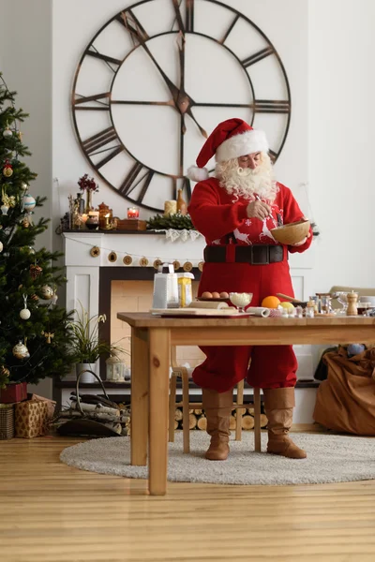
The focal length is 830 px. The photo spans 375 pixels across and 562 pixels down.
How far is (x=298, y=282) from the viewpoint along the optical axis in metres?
5.52

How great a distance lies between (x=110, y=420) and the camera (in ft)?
14.9

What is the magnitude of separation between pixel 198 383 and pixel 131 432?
387mm

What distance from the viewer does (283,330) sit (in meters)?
3.10

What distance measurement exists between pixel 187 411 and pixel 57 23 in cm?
290

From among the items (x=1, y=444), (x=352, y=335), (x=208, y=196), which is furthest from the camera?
(x=1, y=444)

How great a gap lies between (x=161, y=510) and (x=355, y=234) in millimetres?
3599

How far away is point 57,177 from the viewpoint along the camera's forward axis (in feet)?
17.9

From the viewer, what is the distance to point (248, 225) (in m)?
3.61

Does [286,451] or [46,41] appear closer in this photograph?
[286,451]

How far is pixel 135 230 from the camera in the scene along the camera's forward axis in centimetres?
528

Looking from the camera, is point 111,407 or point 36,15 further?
point 36,15

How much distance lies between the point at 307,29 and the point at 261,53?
1.22 ft

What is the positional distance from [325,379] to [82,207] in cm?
188

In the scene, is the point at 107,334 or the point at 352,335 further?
the point at 107,334

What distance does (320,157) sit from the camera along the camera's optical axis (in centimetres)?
593

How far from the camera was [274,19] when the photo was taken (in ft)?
18.6

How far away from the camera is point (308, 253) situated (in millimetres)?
5535

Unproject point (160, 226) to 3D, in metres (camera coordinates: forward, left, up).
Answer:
(5.35, 0.17, 0.35)

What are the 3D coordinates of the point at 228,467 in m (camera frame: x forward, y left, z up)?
(3.49, -0.17, -0.78)

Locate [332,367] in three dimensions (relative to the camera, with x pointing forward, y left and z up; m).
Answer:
(5.00, -0.87, -0.52)

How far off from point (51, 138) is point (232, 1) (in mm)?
1538

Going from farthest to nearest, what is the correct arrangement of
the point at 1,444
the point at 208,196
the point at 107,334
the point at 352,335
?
the point at 107,334, the point at 1,444, the point at 208,196, the point at 352,335
